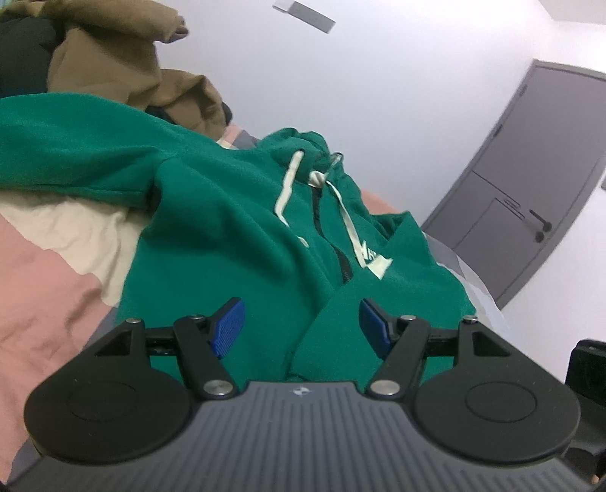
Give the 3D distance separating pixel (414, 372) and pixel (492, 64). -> 2.32 m
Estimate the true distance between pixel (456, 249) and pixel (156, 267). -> 1.82 m
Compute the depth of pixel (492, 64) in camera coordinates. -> 1.39 m
